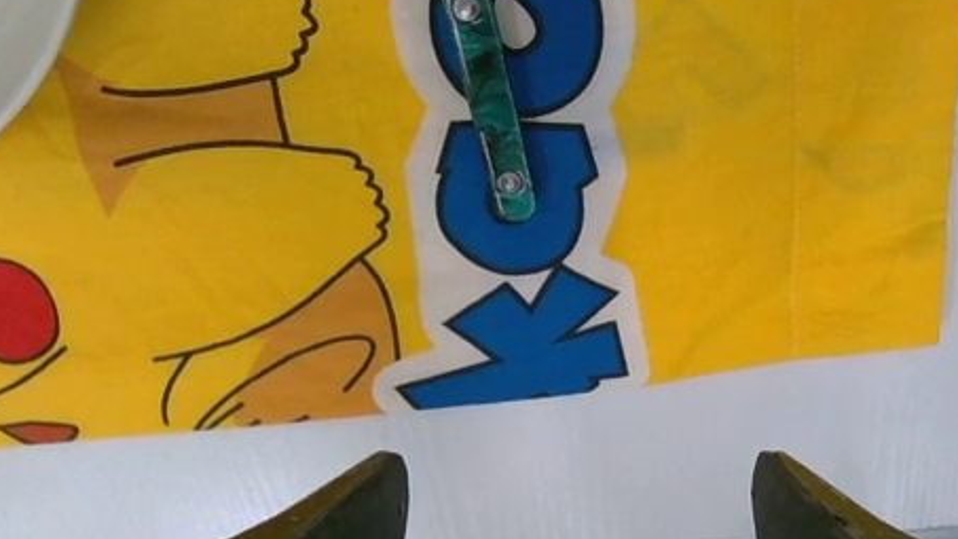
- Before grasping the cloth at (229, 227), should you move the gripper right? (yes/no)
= No
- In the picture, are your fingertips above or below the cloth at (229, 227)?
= Below
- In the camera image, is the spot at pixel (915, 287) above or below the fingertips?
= Above
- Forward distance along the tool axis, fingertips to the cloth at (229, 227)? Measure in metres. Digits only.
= 0.098
